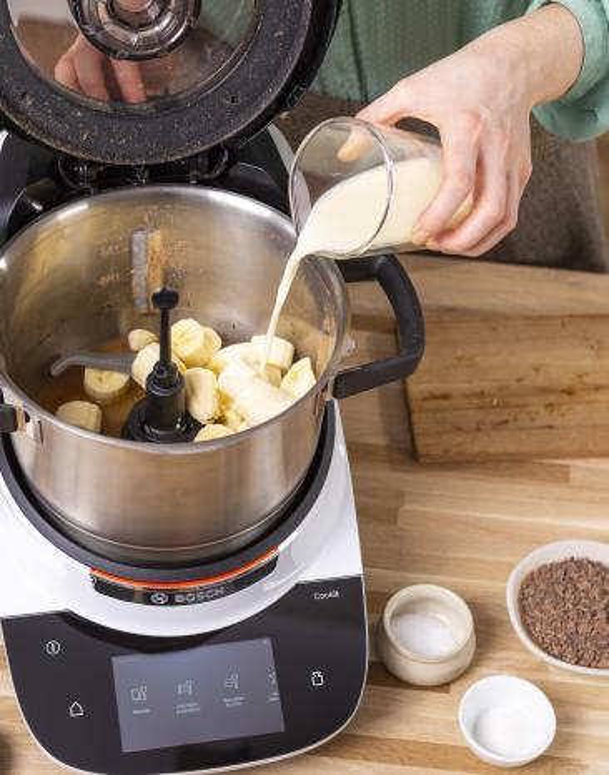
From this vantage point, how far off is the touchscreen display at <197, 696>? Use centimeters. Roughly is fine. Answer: 143
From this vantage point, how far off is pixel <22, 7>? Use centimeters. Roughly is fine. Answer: 137
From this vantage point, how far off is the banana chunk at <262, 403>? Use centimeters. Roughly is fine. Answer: 144
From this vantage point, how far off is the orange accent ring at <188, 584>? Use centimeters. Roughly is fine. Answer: 141
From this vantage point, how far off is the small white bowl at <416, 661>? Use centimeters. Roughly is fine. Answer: 148
